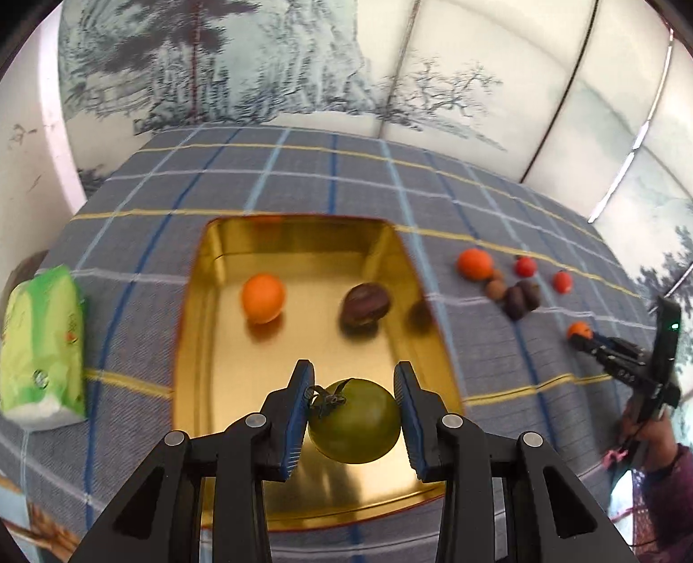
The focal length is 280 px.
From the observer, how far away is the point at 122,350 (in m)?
0.173

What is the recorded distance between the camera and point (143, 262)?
238 millimetres

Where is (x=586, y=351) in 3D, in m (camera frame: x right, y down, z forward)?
(0.283, 0.078, 0.227)

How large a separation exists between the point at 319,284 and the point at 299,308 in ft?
0.110

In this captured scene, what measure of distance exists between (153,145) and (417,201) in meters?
0.536

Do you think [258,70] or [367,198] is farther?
[258,70]

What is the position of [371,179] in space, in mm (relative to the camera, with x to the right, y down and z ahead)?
(39, -162, 418)

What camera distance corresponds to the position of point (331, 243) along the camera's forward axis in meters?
0.276

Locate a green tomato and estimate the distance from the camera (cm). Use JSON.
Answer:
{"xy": [355, 421], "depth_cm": 9.0}

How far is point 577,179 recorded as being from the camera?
69.6 centimetres

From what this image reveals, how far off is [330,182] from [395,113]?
0.410 meters

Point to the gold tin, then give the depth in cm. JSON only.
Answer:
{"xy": [216, 334], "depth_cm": 20.6}

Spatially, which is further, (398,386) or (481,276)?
(481,276)

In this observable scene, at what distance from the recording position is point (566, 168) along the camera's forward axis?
67.3cm

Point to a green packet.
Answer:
(41, 343)

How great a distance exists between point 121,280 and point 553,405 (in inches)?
18.20

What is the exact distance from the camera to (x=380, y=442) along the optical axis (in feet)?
0.297

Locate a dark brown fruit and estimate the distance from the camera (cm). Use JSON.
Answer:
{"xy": [364, 304], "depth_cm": 21.9}

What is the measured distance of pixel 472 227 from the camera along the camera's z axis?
386 millimetres

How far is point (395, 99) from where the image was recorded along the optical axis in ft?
1.950

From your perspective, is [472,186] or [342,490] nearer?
[342,490]
